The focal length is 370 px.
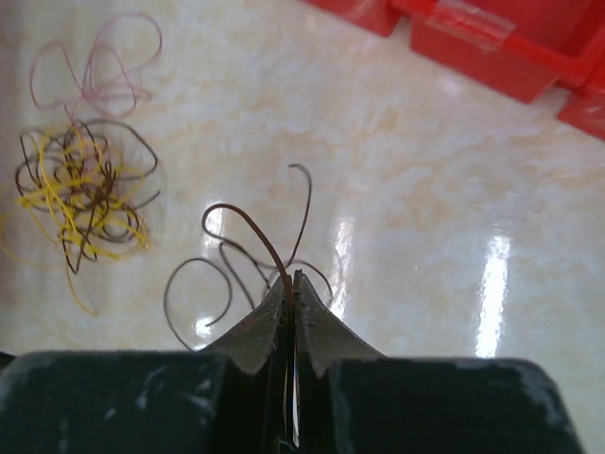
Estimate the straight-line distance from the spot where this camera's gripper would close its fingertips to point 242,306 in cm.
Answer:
19.7

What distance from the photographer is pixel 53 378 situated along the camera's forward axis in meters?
0.032

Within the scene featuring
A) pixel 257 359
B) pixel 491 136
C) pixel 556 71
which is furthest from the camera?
pixel 491 136

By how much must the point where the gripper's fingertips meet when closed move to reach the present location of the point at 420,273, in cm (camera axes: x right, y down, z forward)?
(9.8, 1.5, 14.6)

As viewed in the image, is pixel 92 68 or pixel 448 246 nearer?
pixel 448 246

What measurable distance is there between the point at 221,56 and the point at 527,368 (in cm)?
36.4

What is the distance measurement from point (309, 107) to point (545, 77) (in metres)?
0.171

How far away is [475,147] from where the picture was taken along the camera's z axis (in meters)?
0.285

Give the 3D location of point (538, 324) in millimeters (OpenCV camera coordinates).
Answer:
(176, 71, 274)

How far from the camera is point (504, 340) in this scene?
27.9 cm

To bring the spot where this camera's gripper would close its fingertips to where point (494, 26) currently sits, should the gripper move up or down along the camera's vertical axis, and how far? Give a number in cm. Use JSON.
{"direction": "up", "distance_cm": 13.4}

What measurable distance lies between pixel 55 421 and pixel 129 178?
371 millimetres

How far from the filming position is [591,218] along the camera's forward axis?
265 millimetres

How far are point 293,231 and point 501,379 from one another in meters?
0.290

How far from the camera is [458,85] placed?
0.288 m

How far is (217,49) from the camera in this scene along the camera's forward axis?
34.0 cm

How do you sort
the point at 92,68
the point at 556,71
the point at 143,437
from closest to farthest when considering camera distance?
the point at 143,437, the point at 556,71, the point at 92,68

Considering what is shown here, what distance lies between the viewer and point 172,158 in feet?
1.153

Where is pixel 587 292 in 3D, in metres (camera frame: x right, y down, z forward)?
(0.207, 0.045, 0.266)

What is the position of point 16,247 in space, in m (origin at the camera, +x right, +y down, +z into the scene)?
(-0.311, 0.019, 0.398)

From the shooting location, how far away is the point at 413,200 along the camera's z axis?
0.296 meters

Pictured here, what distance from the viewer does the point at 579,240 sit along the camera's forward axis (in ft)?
0.876

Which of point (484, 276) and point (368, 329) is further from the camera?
point (368, 329)

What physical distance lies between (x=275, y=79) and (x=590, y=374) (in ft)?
1.106

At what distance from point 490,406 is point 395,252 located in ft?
0.903

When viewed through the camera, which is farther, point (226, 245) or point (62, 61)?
point (62, 61)

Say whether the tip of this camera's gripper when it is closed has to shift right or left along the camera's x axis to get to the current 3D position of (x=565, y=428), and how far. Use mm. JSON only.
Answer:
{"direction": "right", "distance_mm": 26}
